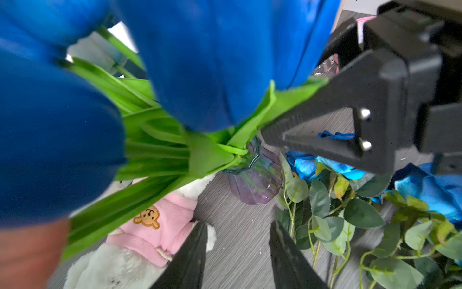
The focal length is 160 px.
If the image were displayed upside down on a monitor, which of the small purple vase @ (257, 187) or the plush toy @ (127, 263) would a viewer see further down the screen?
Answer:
the small purple vase
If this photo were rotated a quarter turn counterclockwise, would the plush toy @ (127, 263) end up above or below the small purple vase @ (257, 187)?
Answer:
below
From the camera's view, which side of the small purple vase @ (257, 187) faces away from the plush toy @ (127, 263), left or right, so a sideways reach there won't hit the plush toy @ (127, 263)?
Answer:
right
